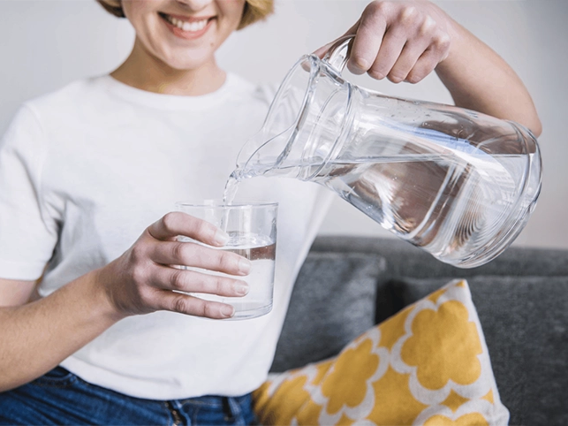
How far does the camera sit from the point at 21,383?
2.74ft

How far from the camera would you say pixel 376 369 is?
0.96m

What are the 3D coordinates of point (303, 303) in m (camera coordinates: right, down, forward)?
(0.03, 0.17, 1.23)

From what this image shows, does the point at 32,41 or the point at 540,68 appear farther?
the point at 32,41

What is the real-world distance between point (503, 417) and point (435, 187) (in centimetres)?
33

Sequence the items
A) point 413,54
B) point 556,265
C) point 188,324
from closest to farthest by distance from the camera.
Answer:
1. point 413,54
2. point 188,324
3. point 556,265

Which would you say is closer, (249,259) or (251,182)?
(249,259)

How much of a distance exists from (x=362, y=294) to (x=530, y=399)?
0.34 metres

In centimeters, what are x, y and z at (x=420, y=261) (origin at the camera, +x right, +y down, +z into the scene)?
(26, 9, 130)

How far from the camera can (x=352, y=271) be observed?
1.25 m

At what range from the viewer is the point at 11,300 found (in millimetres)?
880

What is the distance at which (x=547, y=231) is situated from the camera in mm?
1300

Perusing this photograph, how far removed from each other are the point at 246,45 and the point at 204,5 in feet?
1.81

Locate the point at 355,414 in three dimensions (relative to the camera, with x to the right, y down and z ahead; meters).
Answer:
(0.10, 0.27, 0.91)

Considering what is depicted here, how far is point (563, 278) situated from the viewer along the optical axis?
3.60ft

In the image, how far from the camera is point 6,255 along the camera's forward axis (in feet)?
2.80

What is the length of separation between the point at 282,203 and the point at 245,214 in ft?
1.03

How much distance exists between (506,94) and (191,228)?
506 mm

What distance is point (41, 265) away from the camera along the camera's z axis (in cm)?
90

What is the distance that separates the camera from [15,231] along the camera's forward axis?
861 mm

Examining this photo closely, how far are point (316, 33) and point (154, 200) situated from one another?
59cm

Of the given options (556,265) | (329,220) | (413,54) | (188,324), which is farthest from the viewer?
(329,220)

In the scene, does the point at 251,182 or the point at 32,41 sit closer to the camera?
the point at 251,182
